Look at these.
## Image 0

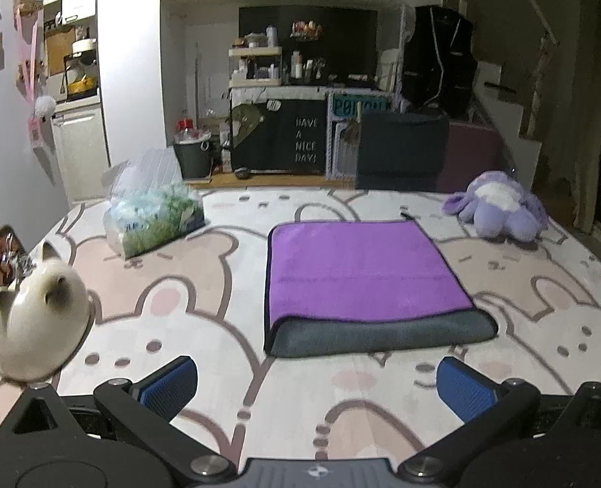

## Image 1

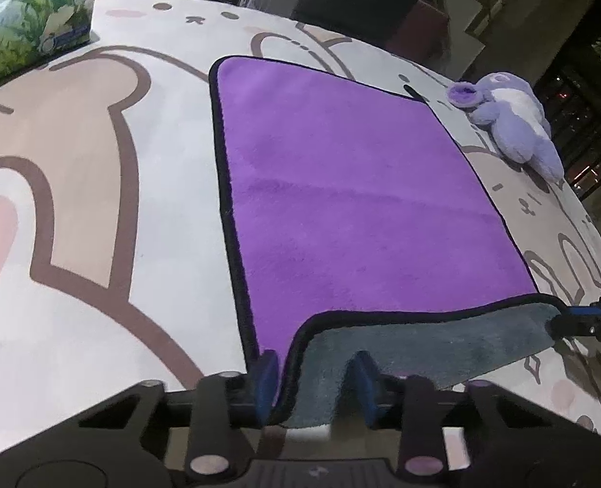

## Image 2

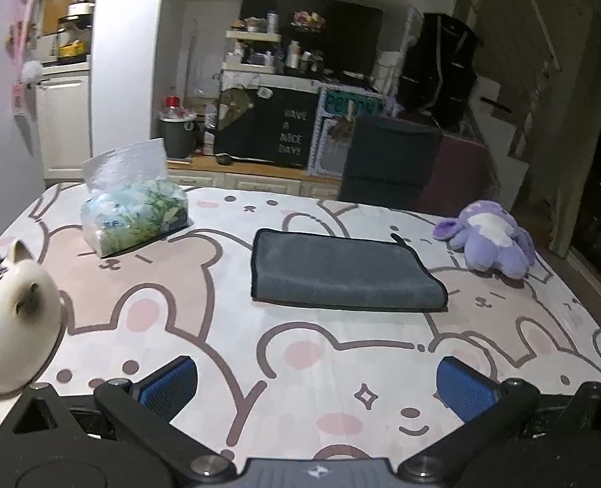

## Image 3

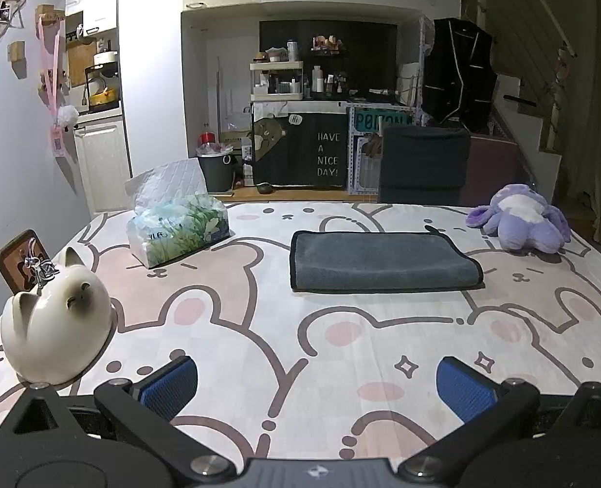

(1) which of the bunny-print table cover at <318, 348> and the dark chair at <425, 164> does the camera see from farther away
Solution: the dark chair
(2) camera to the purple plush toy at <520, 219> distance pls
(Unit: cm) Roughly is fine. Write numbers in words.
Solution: sixty-two centimetres
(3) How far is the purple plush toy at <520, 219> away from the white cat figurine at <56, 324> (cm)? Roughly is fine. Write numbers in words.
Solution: seventy-eight centimetres
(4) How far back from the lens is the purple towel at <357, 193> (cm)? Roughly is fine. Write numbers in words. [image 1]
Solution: twenty-six centimetres
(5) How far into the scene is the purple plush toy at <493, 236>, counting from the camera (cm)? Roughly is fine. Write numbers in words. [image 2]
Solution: sixty-six centimetres
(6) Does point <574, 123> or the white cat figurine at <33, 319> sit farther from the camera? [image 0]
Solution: point <574, 123>
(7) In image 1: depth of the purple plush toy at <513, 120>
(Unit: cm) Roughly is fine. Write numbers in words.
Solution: forty-five centimetres
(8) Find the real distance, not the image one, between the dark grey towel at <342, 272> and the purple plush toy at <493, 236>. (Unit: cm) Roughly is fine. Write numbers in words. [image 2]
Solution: thirty-four centimetres
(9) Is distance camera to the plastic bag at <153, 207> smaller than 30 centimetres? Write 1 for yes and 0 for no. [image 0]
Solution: 0
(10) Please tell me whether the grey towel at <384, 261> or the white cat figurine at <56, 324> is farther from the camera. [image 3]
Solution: the grey towel
